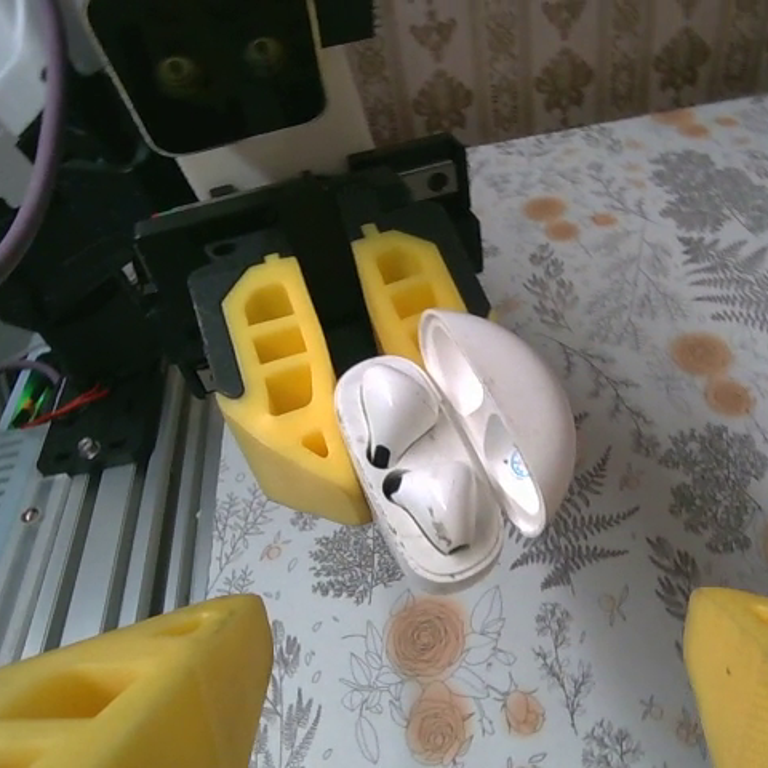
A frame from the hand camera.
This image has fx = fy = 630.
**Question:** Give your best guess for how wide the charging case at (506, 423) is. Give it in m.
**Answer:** 0.04 metres

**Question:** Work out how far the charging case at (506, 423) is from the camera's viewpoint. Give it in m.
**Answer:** 0.11 metres

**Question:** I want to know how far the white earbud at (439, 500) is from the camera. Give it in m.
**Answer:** 0.11 metres

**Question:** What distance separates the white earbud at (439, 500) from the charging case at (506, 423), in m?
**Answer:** 0.02 metres

